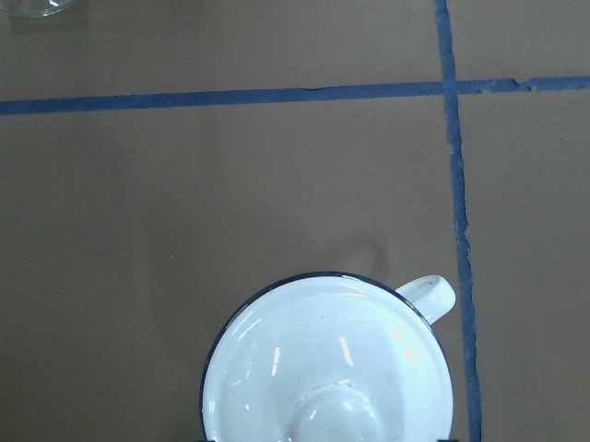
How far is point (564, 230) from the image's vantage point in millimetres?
298

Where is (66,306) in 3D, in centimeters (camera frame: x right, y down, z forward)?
(-15.2, 5.6, 28.5)

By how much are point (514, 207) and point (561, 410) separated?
5.61 inches

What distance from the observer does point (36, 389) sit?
281mm

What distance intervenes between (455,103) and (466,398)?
0.203 m

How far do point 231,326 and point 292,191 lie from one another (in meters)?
0.125

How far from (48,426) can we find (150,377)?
74 mm

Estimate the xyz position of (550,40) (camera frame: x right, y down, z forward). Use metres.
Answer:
(0.183, -0.130, 0.305)

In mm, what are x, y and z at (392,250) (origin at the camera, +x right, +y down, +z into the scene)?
(67, 19, 293)

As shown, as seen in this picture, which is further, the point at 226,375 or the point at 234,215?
the point at 234,215

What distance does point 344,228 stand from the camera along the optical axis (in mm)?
293

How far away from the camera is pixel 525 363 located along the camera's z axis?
292mm

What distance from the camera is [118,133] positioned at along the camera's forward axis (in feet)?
0.957

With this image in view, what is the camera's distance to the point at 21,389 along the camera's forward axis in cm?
28.1

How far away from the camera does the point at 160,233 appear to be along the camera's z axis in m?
0.289

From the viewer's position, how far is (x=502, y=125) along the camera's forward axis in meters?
0.300

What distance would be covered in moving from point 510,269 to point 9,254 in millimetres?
340

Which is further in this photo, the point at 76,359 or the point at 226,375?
the point at 76,359

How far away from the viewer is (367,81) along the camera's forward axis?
29.9 centimetres

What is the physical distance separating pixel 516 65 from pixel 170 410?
1.106 ft
